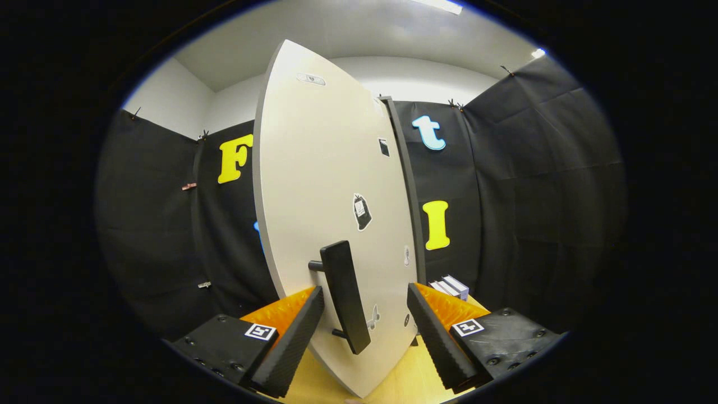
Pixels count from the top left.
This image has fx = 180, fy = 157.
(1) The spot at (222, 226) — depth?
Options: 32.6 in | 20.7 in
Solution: 32.6 in
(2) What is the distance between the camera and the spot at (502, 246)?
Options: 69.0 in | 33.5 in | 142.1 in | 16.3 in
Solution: 33.5 in
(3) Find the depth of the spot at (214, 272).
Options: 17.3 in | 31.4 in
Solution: 31.4 in
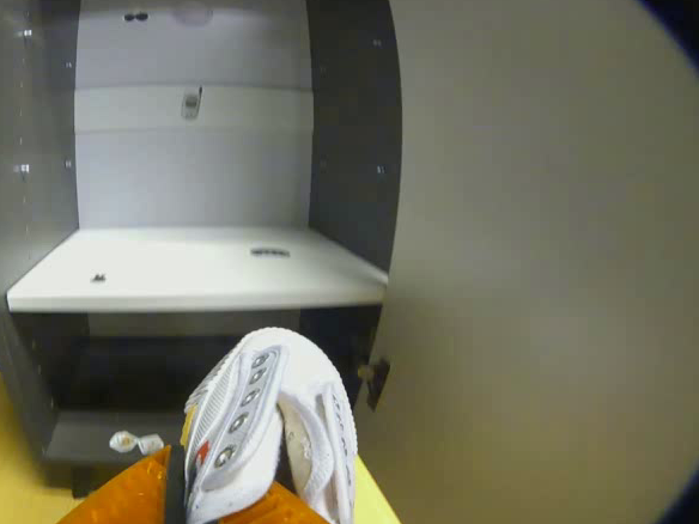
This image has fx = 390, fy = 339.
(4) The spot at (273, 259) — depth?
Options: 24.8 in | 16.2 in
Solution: 16.2 in
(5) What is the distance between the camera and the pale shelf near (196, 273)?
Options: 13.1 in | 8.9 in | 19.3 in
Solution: 13.1 in
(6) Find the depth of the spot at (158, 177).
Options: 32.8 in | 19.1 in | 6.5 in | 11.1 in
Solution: 19.1 in
